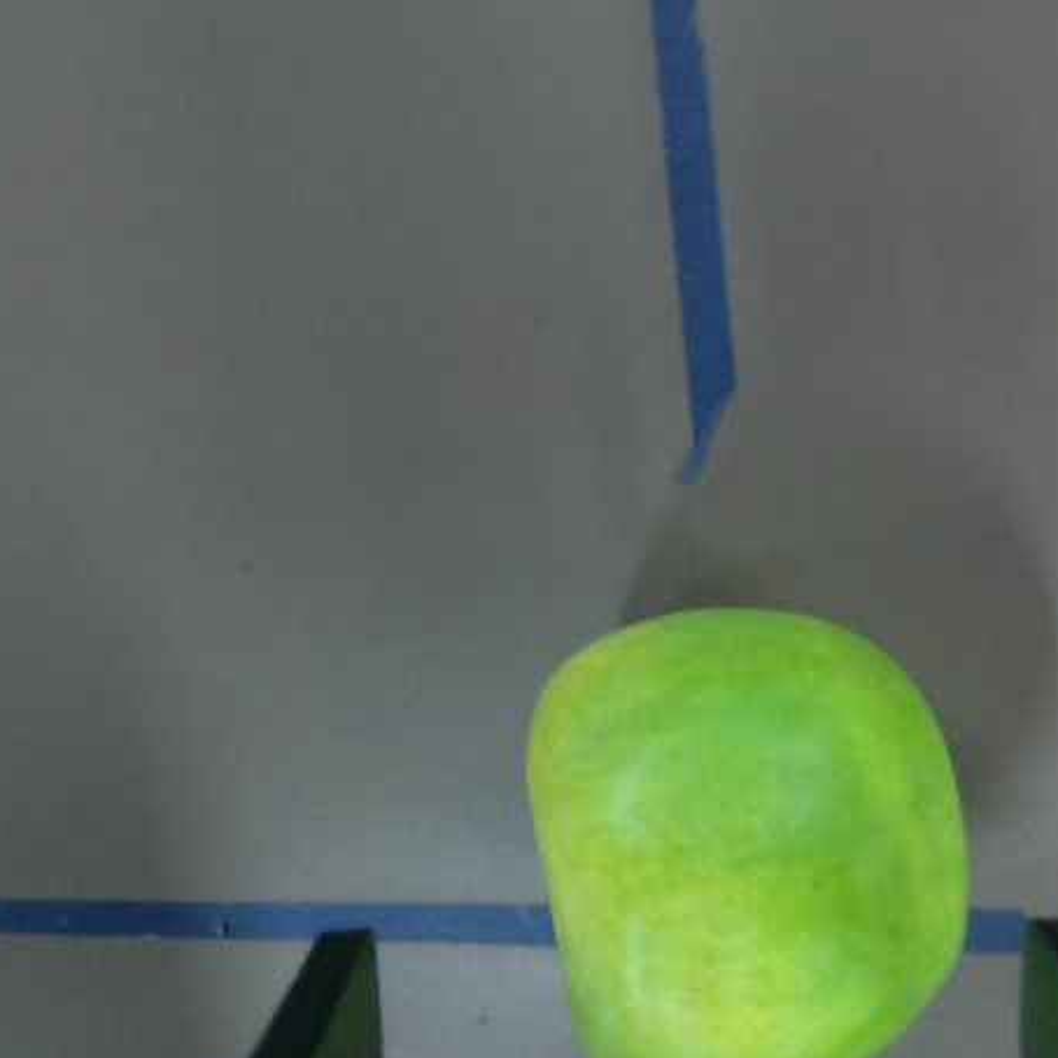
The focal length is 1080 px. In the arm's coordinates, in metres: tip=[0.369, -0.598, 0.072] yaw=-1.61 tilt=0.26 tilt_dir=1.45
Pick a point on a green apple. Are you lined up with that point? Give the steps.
Green apple: pixel (744, 805)
Going straight down, the gripper lands at: (728, 866)
Gap right in the image ≈ 0.003 m
Gap up in the image ≈ 0.011 m
Image right, in the arm's axes = (cos(yaw), sin(yaw)) = (cos(-1.61), sin(-1.61)) = (-0.039, -0.999)
Image up, in the arm's axes = (-sin(yaw), cos(yaw)) = (0.999, -0.039)
Move = gap right × image right + gap up × image up = 0.003 × (-0.039, -0.999) + 0.011 × (0.999, -0.039) = (0.011, -0.003) m
Goal = tip + move = (0.369, -0.598) + (0.011, -0.003) = (0.380, -0.601) m
Distance to move = √(0.011² + (-0.003)²) = 0.011 m
Lined up (within 0.02 m)? 0.011 < 0.02, so yes
